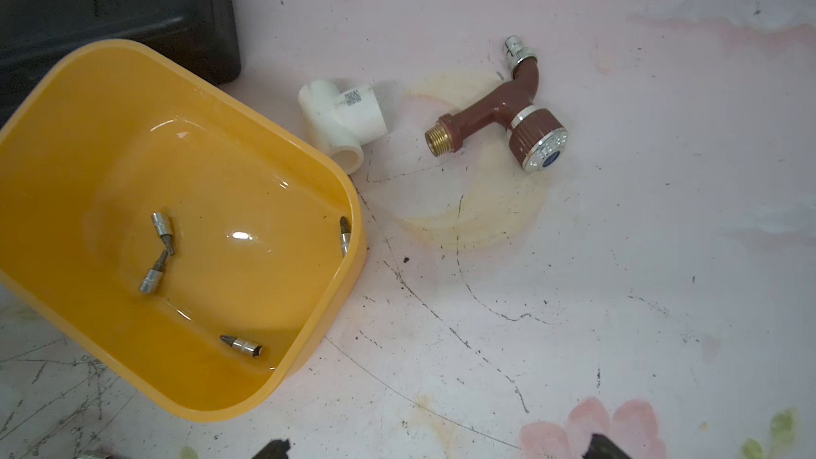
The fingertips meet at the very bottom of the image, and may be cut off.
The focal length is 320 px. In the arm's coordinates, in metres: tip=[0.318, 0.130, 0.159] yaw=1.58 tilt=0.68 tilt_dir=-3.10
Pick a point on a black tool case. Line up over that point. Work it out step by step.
Black tool case: at (189, 45)
Where the gripper would land: (439, 391)
Offset right in the picture ≈ -0.189 m
Offset up in the picture ≈ 0.235 m
Picture right, in the arm's axes = (cos(yaw), sin(yaw)) = (cos(1.58), sin(1.58)) = (-0.009, 1.000)
Picture up, in the arm's axes = (-sin(yaw), cos(yaw)) = (-1.000, -0.009)
Move = offset right × picture right + offset up × picture up = -0.189 × (-0.009, 1.000) + 0.235 × (-1.000, -0.009) = (-0.233, -0.191) m
New position = tip + move = (0.318, 0.130) + (-0.233, -0.191) = (0.085, -0.061) m
Length of the move = √((-0.233)² + (-0.191)²) = 0.301 m
Lined up before moving (within 0.02 m)? 0.301 ≥ 0.02, so no
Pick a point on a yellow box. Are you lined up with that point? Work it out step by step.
Yellow box: at (124, 141)
Where the gripper would land: (439, 391)
Offset right in the picture ≈ -0.261 m
Offset up in the picture ≈ 0.181 m
Picture right, in the arm's axes = (cos(yaw), sin(yaw)) = (cos(1.58), sin(1.58)) = (-0.009, 1.000)
Picture up, in the arm's axes = (-sin(yaw), cos(yaw)) = (-1.000, -0.009)
Move = offset right × picture right + offset up × picture up = -0.261 × (-0.009, 1.000) + 0.181 × (-1.000, -0.009) = (-0.179, -0.263) m
New position = tip + move = (0.318, 0.130) + (-0.179, -0.263) = (0.139, -0.133) m
Length of the move = √((-0.179)² + (-0.263)²) = 0.318 m
Lined up (within 0.02 m)? 0.318 ≥ 0.02, so no
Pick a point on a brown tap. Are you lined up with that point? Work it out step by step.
Brown tap: at (536, 131)
Where the gripper would land: (439, 391)
Offset right in the picture ≈ 0.069 m
Offset up in the picture ≈ 0.172 m
Picture right, in the arm's axes = (cos(yaw), sin(yaw)) = (cos(1.58), sin(1.58)) = (-0.009, 1.000)
Picture up, in the arm's axes = (-sin(yaw), cos(yaw)) = (-1.000, -0.009)
Move = offset right × picture right + offset up × picture up = 0.069 × (-0.009, 1.000) + 0.172 × (-1.000, -0.009) = (-0.173, 0.067) m
New position = tip + move = (0.318, 0.130) + (-0.173, 0.067) = (0.145, 0.197) m
Length of the move = √((-0.173)² + 0.067²) = 0.186 m
Lined up (within 0.02 m)? 0.186 ≥ 0.02, so no
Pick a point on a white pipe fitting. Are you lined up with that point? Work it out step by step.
White pipe fitting: at (345, 122)
Where the gripper would land: (439, 391)
Offset right in the picture ≈ -0.070 m
Offset up in the picture ≈ 0.183 m
Picture right, in the arm's axes = (cos(yaw), sin(yaw)) = (cos(1.58), sin(1.58)) = (-0.009, 1.000)
Picture up, in the arm's axes = (-sin(yaw), cos(yaw)) = (-1.000, -0.009)
Move = offset right × picture right + offset up × picture up = -0.070 × (-0.009, 1.000) + 0.183 × (-1.000, -0.009) = (-0.182, -0.072) m
New position = tip + move = (0.318, 0.130) + (-0.182, -0.072) = (0.136, 0.058) m
Length of the move = √((-0.182)² + (-0.072)²) = 0.196 m
Lined up (within 0.02 m)? 0.196 ≥ 0.02, so no
